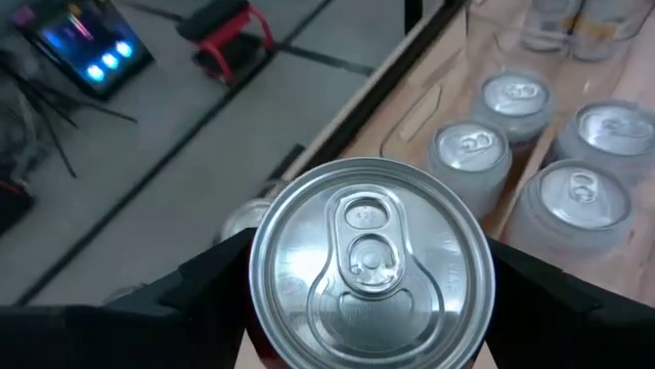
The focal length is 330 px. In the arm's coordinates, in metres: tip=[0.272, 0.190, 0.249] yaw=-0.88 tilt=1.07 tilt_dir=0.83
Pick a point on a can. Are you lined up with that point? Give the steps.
Can: at (374, 285)
Spot straight below the gripper: (361, 246)
Offset right in the image: about 0.006 m
Offset up in the image: about -0.023 m
Image right, in the arm's axes = (cos(yaw), sin(yaw)) = (cos(-0.88), sin(-0.88)) = (0.637, -0.771)
Image up, in the arm's axes = (-sin(yaw), cos(yaw)) = (0.771, 0.637)
Move = offset right * image right + offset up * image up = 0.006 * (0.637, -0.771) + (-0.023) * (0.771, 0.637) = (-0.014, -0.019) m
Target = tip + move = (0.272, 0.190) + (-0.014, -0.019) = (0.258, 0.171) m
Length of the move = sqrt((-0.014)^2 + (-0.019)^2) = 0.024 m
Lined up (within 0.02 m)? 0.024 >= 0.02, so no
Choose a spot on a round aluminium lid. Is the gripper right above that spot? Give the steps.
Round aluminium lid: at (615, 124)
Spot straight below the gripper: (361, 246)
Offset right in the image: about 0.179 m
Offset up in the image: about 0.135 m
Image right, in the arm's axes = (cos(yaw), sin(yaw)) = (cos(-0.88), sin(-0.88)) = (0.637, -0.771)
Image up, in the arm's axes = (-sin(yaw), cos(yaw)) = (0.771, 0.637)
Move = offset right * image right + offset up * image up = 0.179 * (0.637, -0.771) + 0.135 * (0.771, 0.637) = (0.218, -0.052) m
Target = tip + move = (0.272, 0.190) + (0.218, -0.052) = (0.490, 0.138) m
Length of the move = sqrt(0.218^2 + (-0.052)^2) = 0.224 m
Lined up (within 0.02 m)? 0.224 >= 0.02, so no
